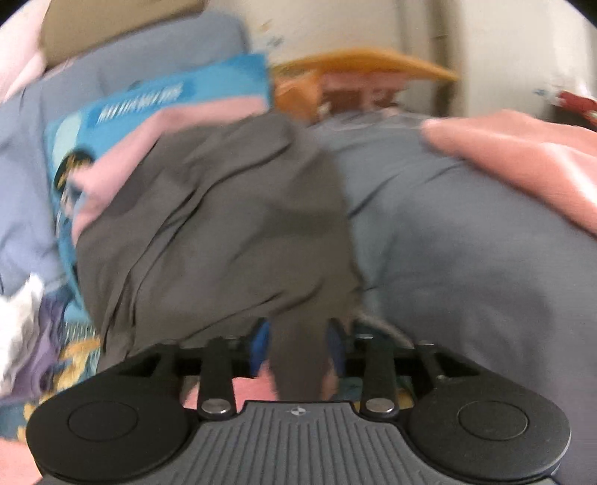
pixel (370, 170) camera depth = 27 centimetres
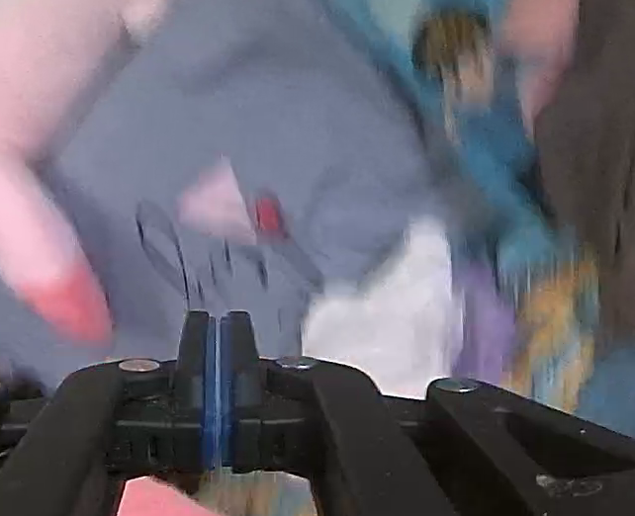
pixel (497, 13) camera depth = 63 centimetres
